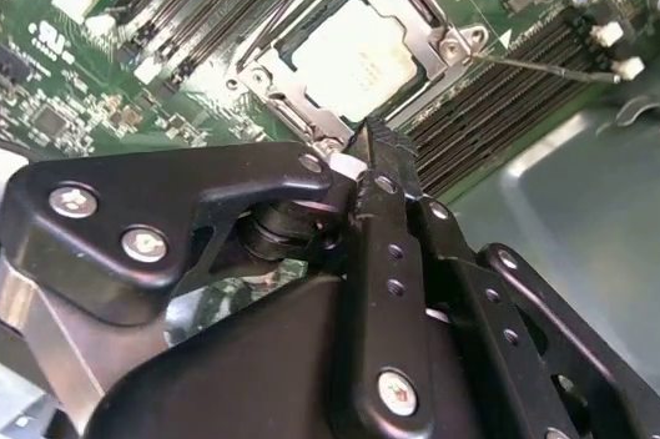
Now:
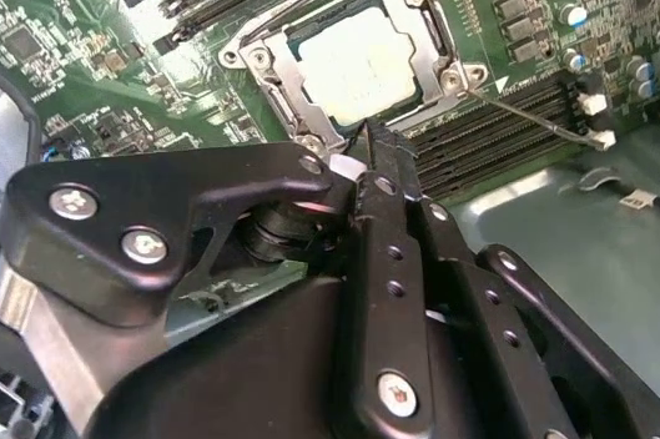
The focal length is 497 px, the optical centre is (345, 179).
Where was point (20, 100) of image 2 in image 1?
hidden
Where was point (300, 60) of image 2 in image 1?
[296, 70]
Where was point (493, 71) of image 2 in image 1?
[493, 28]
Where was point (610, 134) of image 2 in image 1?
[636, 60]
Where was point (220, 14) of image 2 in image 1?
[211, 47]
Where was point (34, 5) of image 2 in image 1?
[49, 85]
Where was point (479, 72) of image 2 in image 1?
[479, 34]
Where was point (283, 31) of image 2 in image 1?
[273, 47]
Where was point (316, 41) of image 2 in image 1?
[306, 48]
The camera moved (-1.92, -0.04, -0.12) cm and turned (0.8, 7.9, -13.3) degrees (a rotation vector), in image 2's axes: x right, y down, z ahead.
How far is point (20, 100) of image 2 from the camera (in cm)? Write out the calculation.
Match in image 1: hidden, so can't triangulate
Estimated depth ≈ 20.8 cm
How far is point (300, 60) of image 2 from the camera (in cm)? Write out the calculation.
Match in image 1: (296, 70)
Lens distortion: small
Without the rotation = (296, 70) rotated by (-0.8, -7.9, 13.3) degrees = (253, 59)
Parallax in x = 253 - 300 = -47 px
Pixels from centre = 253 - 345 = -92 px
Depth = (focal length × move right - pixels from centre × move ahead) / parallax = (497 × (-1.92) - (-92) × (-0.12)) / (-47) = (-954.24 - 11.04) / (-47) = -965.28 / (-47) = 20.5 cm
